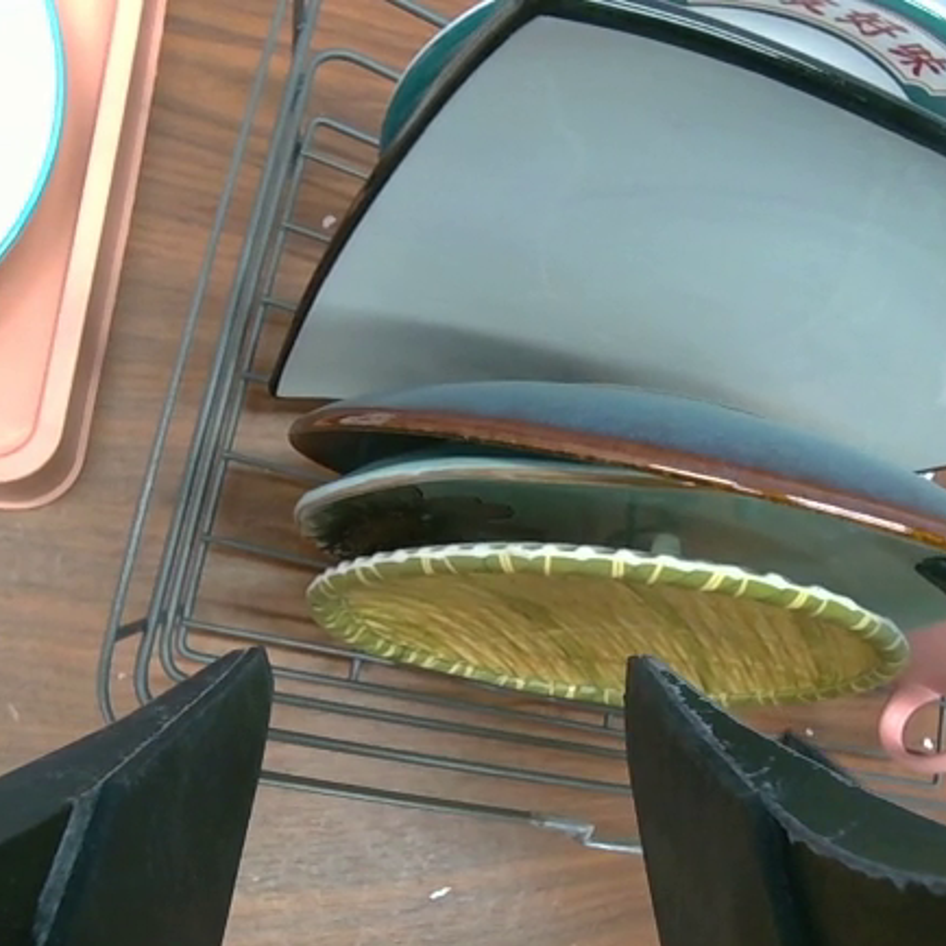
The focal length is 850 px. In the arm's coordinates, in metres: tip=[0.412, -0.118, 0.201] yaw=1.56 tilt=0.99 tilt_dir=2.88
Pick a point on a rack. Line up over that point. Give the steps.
Rack: at (219, 565)
Spot straight below the gripper: (284, 639)
Gap right in the picture ≈ -0.024 m
Gap up in the picture ≈ 0.028 m
Picture right, in the arm's axes = (cos(yaw), sin(yaw)) = (cos(1.56), sin(1.56)) = (0.011, 1.000)
Picture up, in the arm's axes = (-sin(yaw), cos(yaw)) = (-1.000, 0.011)
Move = gap right × picture right + gap up × picture up = -0.024 × (0.011, 1.000) + 0.028 × (-1.000, 0.011) = (-0.028, -0.024) m
Target = tip + move = (0.412, -0.118) + (-0.028, -0.024) = (0.384, -0.142) m
Distance to move = √((-0.028)² + (-0.024)²) = 0.037 m
Lined up before the move (within 0.02 m)? 0.037 ≥ 0.02, so no
